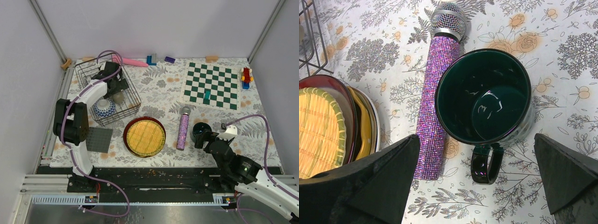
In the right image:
Quick check: fingertips to the yellow woven-look plate at 305,125, along the approach axis, how far? Tell me briefly.

3.4 inches along the approach axis.

Quick check: fingertips to the dark red-rimmed plate at 342,88, along the approach axis, how far? Tell me briefly.

4.6 inches along the approach axis.

Quick check: fingertips to the dark teal mug at 483,94, along the approach axis, how far? Tell me briefly.

4.0 inches along the approach axis.

Looking down from my wrist, is the yellow woven-look plate at 305,125 off to my left?

yes

To get my fingers lined up with the dark red-rimmed plate at 342,88, which way and how far do I move sideways? Tell me briefly.

Probably 7.1 inches left.

distance left right from fingers to the dark teal mug at 483,94? Tell me briefly.

About 0.3 inches right, I think.

